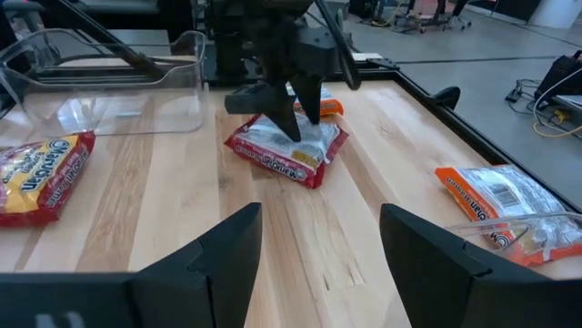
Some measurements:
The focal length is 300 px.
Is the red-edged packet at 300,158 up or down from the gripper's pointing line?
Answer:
down
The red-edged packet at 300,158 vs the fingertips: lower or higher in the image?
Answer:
Higher.
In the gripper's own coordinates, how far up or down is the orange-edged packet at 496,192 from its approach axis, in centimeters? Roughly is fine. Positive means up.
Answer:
-9
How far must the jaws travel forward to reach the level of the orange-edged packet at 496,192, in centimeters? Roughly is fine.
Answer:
22
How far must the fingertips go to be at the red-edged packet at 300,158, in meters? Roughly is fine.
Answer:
0.26
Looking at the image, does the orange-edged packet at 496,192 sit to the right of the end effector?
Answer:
Yes.
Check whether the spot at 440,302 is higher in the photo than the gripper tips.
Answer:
No.
